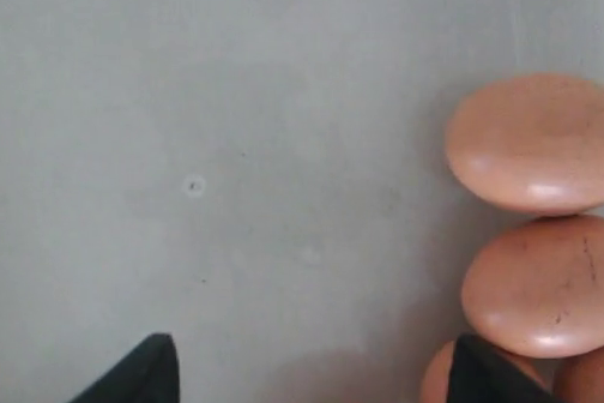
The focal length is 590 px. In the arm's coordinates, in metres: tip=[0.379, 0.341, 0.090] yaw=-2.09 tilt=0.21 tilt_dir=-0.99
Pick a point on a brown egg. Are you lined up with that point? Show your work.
Brown egg: at (544, 144)
Where the gripper would land: (291, 268)
Gap right in the image ≈ 0.065 m
Gap up in the image ≈ 0.046 m
Image right, in the arm's axes = (cos(yaw), sin(yaw)) = (cos(-2.09), sin(-2.09)) = (-0.496, -0.868)
Image up, in the arm's axes = (-sin(yaw), cos(yaw)) = (0.868, -0.496)
Move = gap right × image right + gap up × image up = 0.065 × (-0.496, -0.868) + 0.046 × (0.868, -0.496) = (0.008, -0.079) m
Goal = tip + move = (0.379, 0.341) + (0.008, -0.079) = (0.387, 0.262) m
Distance to move = √(0.008² + (-0.079)²) = 0.079 m
Lined up (within 0.02 m)? 0.079 ≥ 0.02, so no
